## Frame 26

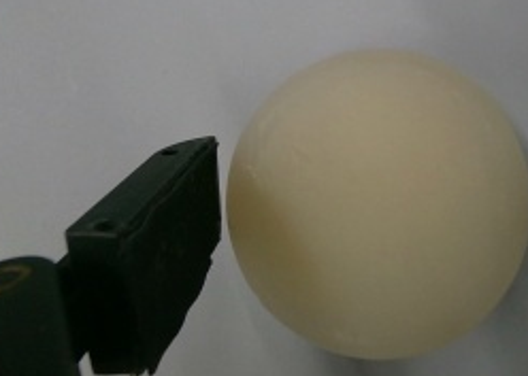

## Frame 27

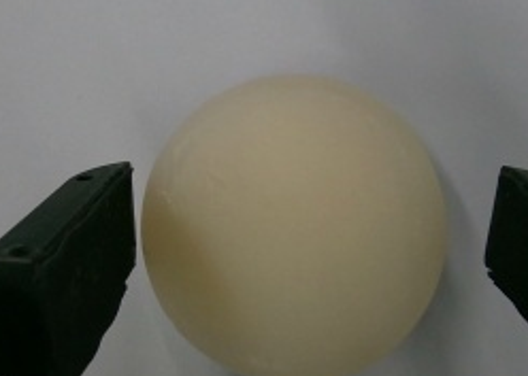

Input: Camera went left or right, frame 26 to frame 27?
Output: right
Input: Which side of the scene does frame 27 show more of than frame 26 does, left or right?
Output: right
